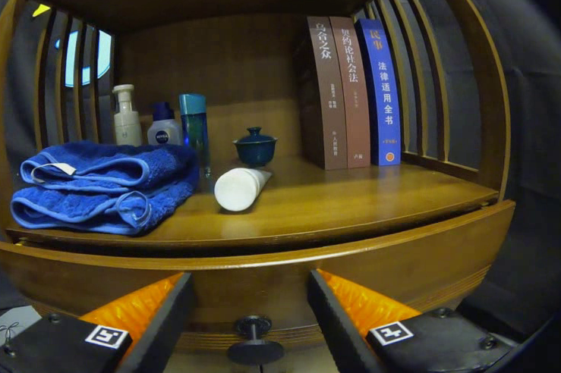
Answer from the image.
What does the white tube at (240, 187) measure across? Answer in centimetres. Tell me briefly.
Measured across, the white tube at (240, 187) comes to 3.6 cm.

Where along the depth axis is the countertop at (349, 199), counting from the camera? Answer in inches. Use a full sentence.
From the viewpoint of this photo, the countertop at (349, 199) is 8.6 in away.

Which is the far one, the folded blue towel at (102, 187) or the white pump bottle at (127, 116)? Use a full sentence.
When the folded blue towel at (102, 187) and the white pump bottle at (127, 116) are compared by camera distance, the farther is the white pump bottle.

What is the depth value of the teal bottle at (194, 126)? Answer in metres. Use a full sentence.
Along the camera's viewing axis, the teal bottle at (194, 126) is 0.350 m out.

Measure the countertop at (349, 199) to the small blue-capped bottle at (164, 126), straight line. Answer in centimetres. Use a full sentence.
In the real scene, the countertop at (349, 199) and the small blue-capped bottle at (164, 126) are separated by 30.2 cm, point to point.

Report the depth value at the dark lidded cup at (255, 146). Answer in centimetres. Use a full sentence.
The dark lidded cup at (255, 146) lies at roughly 37.6 cm from the camera.

